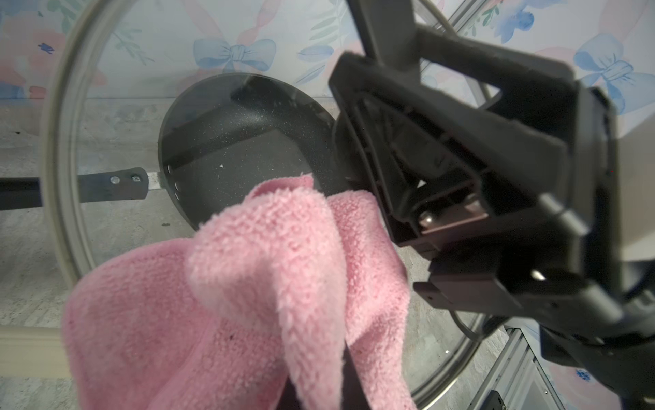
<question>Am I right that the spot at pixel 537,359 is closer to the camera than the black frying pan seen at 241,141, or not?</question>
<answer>no</answer>
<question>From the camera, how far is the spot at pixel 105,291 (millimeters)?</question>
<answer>Roughly 85 millimeters from the viewpoint.</answer>
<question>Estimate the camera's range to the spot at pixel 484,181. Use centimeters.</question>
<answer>6.4 centimeters, roughly.</answer>
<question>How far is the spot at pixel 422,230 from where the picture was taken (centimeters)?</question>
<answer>Looks like 9.8 centimeters.</answer>
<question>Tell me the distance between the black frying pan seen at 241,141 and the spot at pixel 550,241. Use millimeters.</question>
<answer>Just about 408 millimeters.</answer>
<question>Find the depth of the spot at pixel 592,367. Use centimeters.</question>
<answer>Around 10.1 centimeters.</answer>
